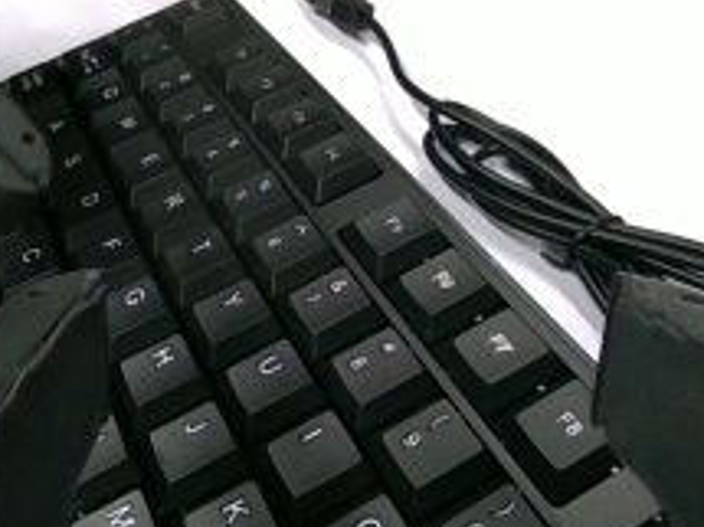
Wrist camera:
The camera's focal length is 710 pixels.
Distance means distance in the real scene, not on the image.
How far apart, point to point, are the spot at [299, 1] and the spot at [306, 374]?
17.9 centimetres
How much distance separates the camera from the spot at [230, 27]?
22.8 centimetres
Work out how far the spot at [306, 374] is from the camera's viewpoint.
14.1 centimetres
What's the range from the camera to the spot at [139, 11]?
27.7 centimetres
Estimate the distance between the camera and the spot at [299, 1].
27.1 centimetres
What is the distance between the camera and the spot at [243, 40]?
21.9 centimetres
